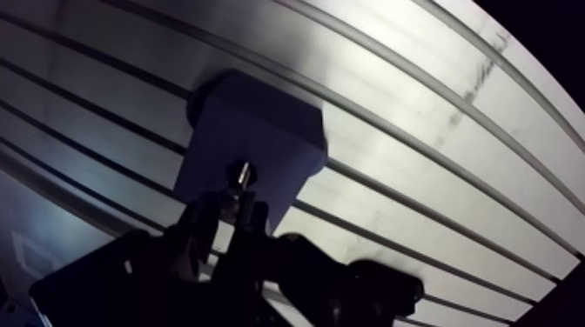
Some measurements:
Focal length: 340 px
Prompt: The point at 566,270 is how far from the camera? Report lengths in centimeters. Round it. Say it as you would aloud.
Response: thirty-three centimetres

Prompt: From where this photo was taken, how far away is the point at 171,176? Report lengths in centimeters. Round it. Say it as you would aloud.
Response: twenty-nine centimetres

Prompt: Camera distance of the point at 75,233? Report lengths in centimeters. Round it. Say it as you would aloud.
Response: thirty-three centimetres

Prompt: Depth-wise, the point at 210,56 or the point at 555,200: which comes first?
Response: the point at 210,56

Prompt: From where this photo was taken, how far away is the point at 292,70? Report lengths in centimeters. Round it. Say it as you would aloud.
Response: twenty-four centimetres

